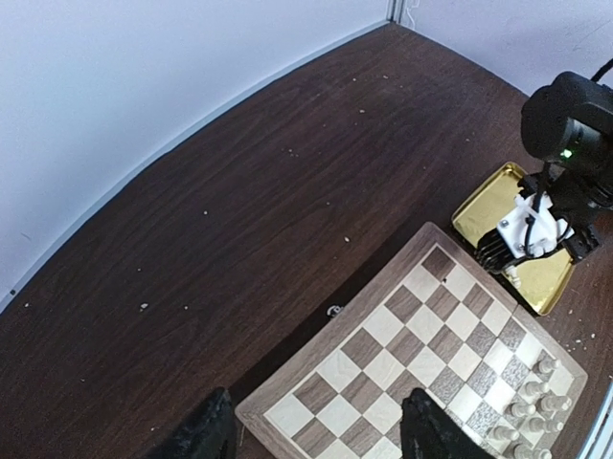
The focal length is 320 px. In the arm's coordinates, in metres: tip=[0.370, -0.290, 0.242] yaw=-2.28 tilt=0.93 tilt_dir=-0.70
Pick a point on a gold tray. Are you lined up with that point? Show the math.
Gold tray: pixel (546, 276)
Spot straight below the gripper: (319, 402)
Error right in the picture ~ 0.298 m
Error up in the picture ~ 0.129 m
Picture right, in the arm's axes = (cos(yaw), sin(yaw)) = (cos(-2.28), sin(-2.28)) = (-0.651, -0.759)
Picture up, in the arm's axes = (-sin(yaw), cos(yaw)) = (0.759, -0.651)
Move = error right * picture right + error up * picture up = 0.298 * (-0.651, -0.759) + 0.129 * (0.759, -0.651) = (-0.096, -0.310) m
New position = tip + move = (0.370, -0.290) + (-0.096, -0.310) = (0.274, -0.600) m
Length of the move = sqrt((-0.096)**2 + (-0.310)**2) = 0.325 m
Lined up (within 0.02 m)? 0.325 >= 0.02, so no
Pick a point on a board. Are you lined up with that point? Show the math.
Board: pixel (433, 325)
Spot straight below the gripper: (319, 402)
Error right in the picture ~ 0.114 m
Error up in the picture ~ 0.071 m
Picture right, in the arm's axes = (cos(yaw), sin(yaw)) = (cos(-2.28), sin(-2.28)) = (-0.651, -0.759)
Picture up, in the arm's axes = (-sin(yaw), cos(yaw)) = (0.759, -0.651)
Move = error right * picture right + error up * picture up = 0.114 * (-0.651, -0.759) + 0.071 * (0.759, -0.651) = (-0.020, -0.133) m
New position = tip + move = (0.370, -0.290) + (-0.020, -0.133) = (0.350, -0.423) m
Length of the move = sqrt((-0.020)**2 + (-0.133)**2) = 0.134 m
Lined up (within 0.02 m)? 0.134 >= 0.02, so no
